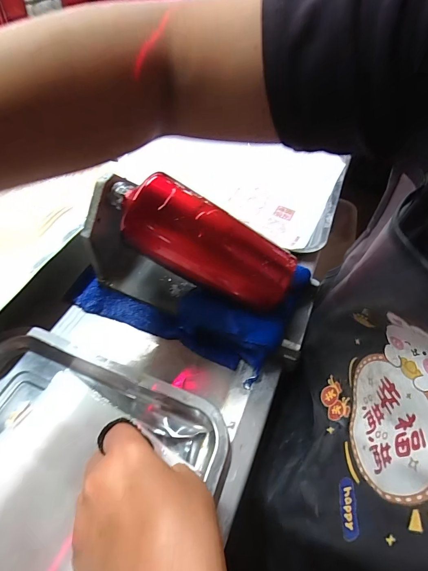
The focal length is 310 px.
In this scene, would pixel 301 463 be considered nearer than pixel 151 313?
Yes

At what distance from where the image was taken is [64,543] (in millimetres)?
240

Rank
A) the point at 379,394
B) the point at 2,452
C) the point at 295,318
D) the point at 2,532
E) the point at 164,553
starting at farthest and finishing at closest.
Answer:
the point at 295,318
the point at 2,452
the point at 2,532
the point at 379,394
the point at 164,553

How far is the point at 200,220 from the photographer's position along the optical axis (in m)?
0.292

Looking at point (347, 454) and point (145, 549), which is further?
point (347, 454)

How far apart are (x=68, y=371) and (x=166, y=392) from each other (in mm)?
104

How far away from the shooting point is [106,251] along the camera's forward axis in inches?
15.10

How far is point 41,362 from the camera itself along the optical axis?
320 millimetres

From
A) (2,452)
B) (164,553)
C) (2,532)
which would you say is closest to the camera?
(164,553)

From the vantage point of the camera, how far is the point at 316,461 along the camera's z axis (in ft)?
0.809

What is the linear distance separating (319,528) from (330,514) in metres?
0.013

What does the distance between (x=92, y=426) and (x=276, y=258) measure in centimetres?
23.8

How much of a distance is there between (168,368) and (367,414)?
18.6 cm

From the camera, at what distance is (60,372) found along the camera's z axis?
31.4cm

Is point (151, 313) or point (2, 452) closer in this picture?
point (2, 452)

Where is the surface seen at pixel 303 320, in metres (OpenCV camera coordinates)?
(0.105, 0.041, 0.364)

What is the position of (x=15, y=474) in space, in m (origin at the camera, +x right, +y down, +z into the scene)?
(-0.168, 0.160, 0.264)

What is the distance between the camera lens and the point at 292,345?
0.316 m

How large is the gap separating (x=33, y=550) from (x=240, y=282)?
0.886 feet

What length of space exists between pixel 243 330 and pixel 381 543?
0.177m

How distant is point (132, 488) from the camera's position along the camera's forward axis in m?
0.171

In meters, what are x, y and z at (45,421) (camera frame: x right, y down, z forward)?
(-0.156, 0.125, 0.288)

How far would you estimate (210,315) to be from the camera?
31.4cm
